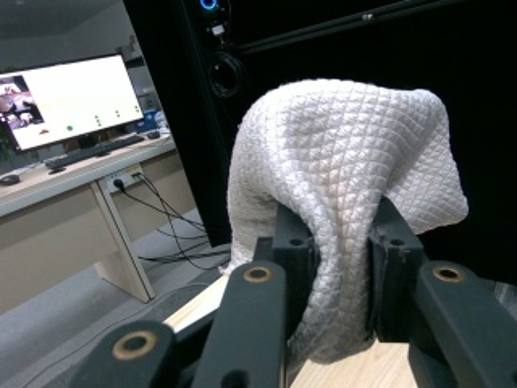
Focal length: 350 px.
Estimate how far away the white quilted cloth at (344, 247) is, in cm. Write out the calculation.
Physical size ≈ 7.3 cm
Opposite edges: (339, 357), (354, 83)
Apparent size = √((354 − 339)² + (357 − 83)²) = 274 px
Distance from the camera = focal length × physical size / apparent size = 350 × 7.3 / 274 = 9.3 cm
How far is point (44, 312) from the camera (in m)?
1.88
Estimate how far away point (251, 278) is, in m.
0.07
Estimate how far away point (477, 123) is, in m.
1.00
